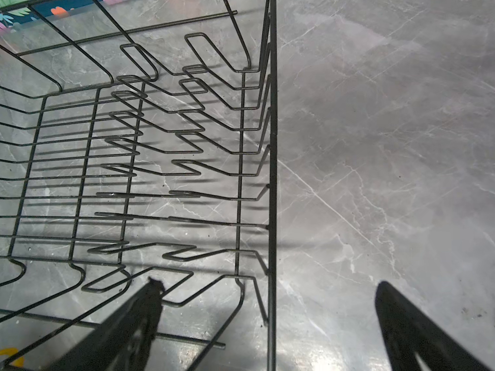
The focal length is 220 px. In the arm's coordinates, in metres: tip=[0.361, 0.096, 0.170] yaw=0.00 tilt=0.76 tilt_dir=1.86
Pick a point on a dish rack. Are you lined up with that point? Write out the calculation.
Dish rack: pixel (97, 179)
Where the gripper would land, going straight down: (300, 253)
Offset right in the picture ≈ -0.288 m
Offset up in the picture ≈ 0.090 m
Picture right, in the arm's axes = (cos(yaw), sin(yaw)) = (cos(0.00), sin(0.00)) = (1.000, 0.000)
Picture up, in the arm's axes = (-sin(yaw), cos(yaw)) = (0.000, 1.000)
Move = offset right × picture right + offset up × picture up = -0.288 × (1.000, 0.000) + 0.090 × (0.000, 1.000) = (-0.288, 0.090) m
Goal = tip + move = (0.361, 0.096) + (-0.288, 0.090) = (0.073, 0.186) m
Length of the move = √((-0.288)² + 0.090²) = 0.302 m
Lined up (within 0.02 m)? 0.302 ≥ 0.02, so no
